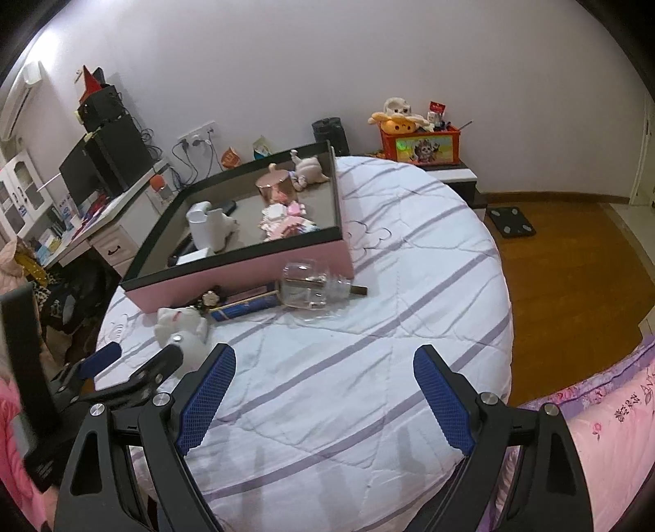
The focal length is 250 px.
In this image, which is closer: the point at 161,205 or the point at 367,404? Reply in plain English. Measured from the camera, the closer of the point at 161,205 and the point at 367,404 is the point at 367,404.
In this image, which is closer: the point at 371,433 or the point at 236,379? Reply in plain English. Measured from the camera, the closer of the point at 371,433 and the point at 236,379 is the point at 371,433.
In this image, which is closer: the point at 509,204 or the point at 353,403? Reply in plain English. Measured from the camera, the closer of the point at 509,204 and the point at 353,403 is the point at 353,403.
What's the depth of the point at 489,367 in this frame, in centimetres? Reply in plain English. The estimated depth of the point at 489,367 from the camera is 14.6 cm.
